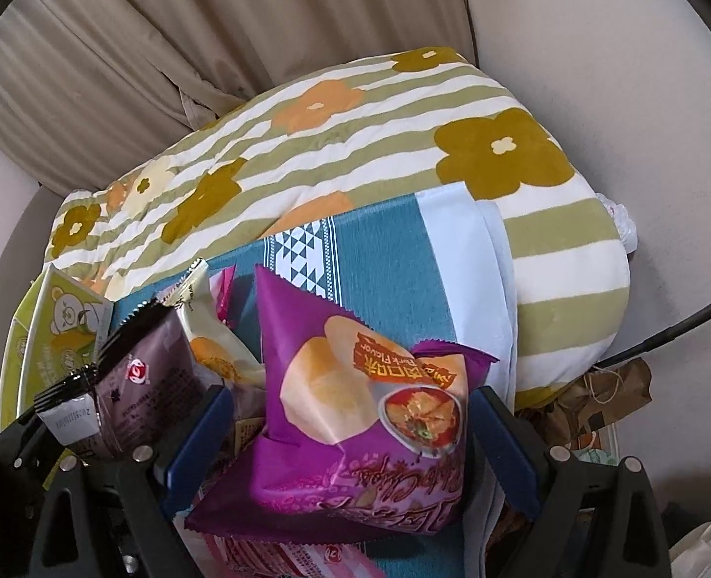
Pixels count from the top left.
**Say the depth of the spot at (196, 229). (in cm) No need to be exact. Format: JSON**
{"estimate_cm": 68}

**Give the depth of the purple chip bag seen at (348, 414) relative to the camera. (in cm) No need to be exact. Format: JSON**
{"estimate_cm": 9}

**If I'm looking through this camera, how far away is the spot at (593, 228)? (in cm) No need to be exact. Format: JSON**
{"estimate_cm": 36}

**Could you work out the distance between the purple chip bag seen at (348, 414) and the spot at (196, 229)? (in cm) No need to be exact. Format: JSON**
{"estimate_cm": 75}

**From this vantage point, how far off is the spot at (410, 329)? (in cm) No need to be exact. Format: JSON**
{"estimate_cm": 21}

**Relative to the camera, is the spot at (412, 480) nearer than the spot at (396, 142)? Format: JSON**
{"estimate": true}

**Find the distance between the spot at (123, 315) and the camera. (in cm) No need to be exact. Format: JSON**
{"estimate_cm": 32}

